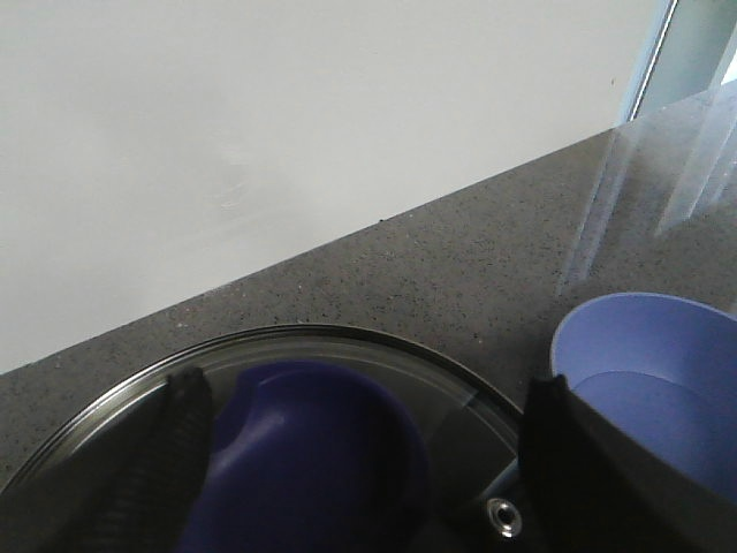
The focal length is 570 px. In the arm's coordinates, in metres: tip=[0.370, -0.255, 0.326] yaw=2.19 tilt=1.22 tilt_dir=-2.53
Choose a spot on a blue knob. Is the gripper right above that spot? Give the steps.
Blue knob: pixel (311, 461)
Where the gripper would land: (355, 534)
Offset right in the image ~ -0.013 m
Offset up in the image ~ 0.019 m
Image right, in the arm's axes = (cos(yaw), sin(yaw)) = (cos(2.19), sin(2.19)) = (-0.580, 0.814)
Image up, in the arm's axes = (-sin(yaw), cos(yaw)) = (-0.814, -0.580)
Move = offset right * image right + offset up * image up = -0.013 * (-0.580, 0.814) + 0.019 * (-0.814, -0.580) = (-0.008, -0.022) m
Target = tip + move = (0.370, -0.255) + (-0.008, -0.022) = (0.362, -0.277) m
Distance to move = sqrt((-0.008)**2 + (-0.022)**2) = 0.023 m
Lined up (within 0.02 m)? 0.023 >= 0.02, so no
